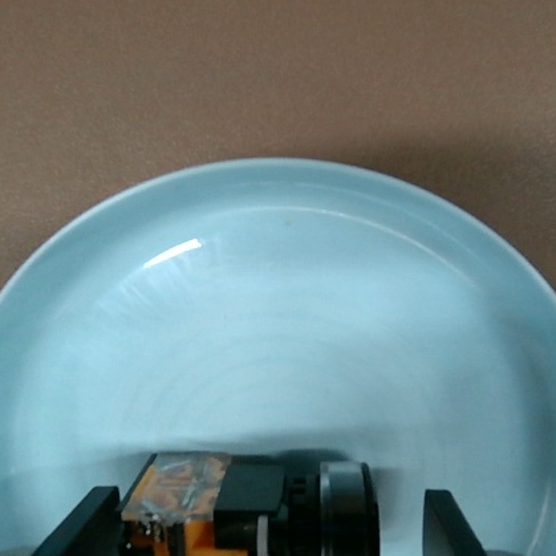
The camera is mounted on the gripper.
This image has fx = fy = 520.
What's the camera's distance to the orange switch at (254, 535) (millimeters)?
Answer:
129mm.
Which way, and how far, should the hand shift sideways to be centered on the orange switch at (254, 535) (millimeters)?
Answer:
Left: 2mm.
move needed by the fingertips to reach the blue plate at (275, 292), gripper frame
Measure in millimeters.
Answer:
Right: 2mm, up: 72mm, back: 12mm.
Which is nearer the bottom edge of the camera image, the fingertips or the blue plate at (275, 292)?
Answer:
The fingertips.
